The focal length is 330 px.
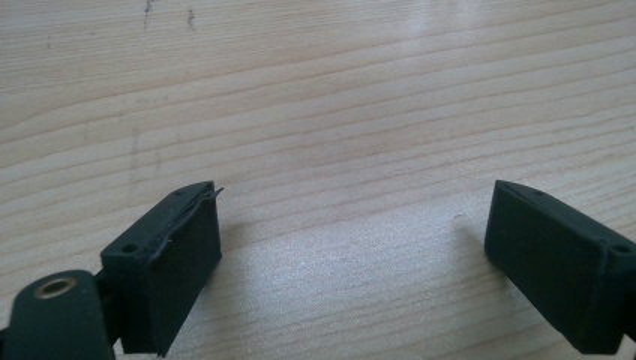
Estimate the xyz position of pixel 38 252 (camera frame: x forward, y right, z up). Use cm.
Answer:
(10.4, -9.0, -2.3)

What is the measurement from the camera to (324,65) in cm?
14.0

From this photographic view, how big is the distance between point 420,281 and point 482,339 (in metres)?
0.022

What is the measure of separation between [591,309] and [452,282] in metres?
0.040

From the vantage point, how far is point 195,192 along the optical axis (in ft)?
0.272

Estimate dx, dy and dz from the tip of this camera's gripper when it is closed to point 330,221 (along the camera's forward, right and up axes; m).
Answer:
(-0.005, -0.005, -0.006)

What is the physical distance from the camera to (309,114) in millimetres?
128

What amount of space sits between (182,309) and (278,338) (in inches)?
1.28

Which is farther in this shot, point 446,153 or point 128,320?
point 446,153

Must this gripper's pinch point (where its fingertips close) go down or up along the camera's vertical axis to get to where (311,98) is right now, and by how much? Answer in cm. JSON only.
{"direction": "up", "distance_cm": 4.1}

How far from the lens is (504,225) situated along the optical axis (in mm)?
83

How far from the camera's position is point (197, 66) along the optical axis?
0.460ft

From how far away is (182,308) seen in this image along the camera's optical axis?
2.84 inches

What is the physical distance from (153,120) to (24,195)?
0.164 feet

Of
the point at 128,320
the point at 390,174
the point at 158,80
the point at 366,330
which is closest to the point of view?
the point at 128,320

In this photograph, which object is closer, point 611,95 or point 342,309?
point 342,309

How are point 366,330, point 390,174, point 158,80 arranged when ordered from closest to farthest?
point 366,330, point 390,174, point 158,80

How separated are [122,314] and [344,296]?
0.059 meters

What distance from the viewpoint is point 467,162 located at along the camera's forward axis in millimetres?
118

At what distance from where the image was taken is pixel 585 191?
0.368 feet

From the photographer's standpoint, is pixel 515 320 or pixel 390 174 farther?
pixel 390 174

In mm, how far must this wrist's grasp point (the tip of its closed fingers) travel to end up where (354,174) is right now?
10

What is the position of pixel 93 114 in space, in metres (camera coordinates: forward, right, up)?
(0.129, -0.090, 0.026)

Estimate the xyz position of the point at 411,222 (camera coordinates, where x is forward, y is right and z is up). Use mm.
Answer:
(108, 31, -14)

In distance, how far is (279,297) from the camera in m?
0.098

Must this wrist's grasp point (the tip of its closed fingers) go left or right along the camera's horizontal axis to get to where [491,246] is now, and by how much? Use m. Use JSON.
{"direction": "right", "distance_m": 0.043}

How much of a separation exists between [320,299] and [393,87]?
88 millimetres
